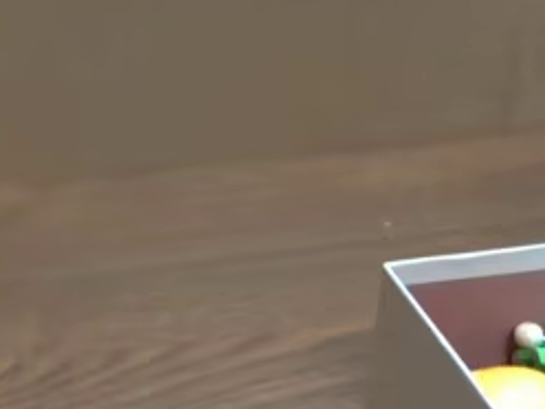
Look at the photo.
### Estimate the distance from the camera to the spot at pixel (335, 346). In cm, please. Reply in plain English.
Depth: 40.0 centimetres.

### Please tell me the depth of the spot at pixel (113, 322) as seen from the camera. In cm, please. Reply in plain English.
It's about 41.1 centimetres away.

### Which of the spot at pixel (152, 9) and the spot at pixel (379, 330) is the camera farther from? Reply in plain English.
It would be the spot at pixel (152, 9).

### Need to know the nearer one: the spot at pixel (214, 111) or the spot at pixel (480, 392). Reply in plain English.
The spot at pixel (480, 392) is the nearer one.

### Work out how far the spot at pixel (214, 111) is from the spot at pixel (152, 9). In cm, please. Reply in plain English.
The distance is about 9.7 centimetres.

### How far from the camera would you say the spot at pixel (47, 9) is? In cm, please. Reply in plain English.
Somewhere near 53.1 centimetres.

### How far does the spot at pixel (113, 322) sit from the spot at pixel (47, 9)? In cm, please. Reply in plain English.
Looks like 25.8 centimetres.

